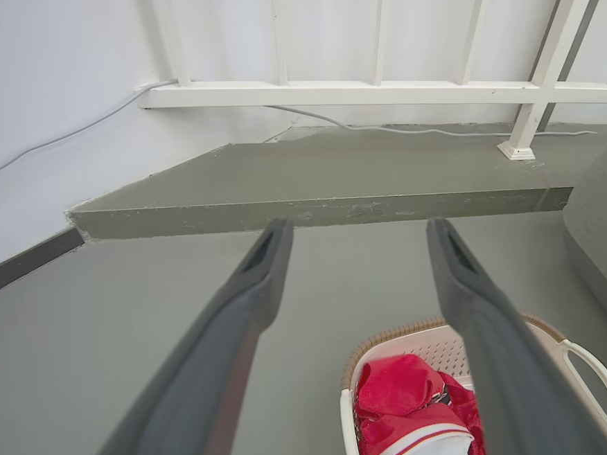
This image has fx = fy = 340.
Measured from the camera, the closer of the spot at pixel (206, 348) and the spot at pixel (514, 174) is the spot at pixel (206, 348).
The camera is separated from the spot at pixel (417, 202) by 71.0 centimetres.
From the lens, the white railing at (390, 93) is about 67.2 centimetres away.
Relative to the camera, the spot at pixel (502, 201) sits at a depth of 71.5 centimetres.
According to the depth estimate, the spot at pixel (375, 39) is 63.5 centimetres from the camera.
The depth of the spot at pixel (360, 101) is 68.4 centimetres.
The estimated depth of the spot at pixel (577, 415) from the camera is 5.0 centimetres.
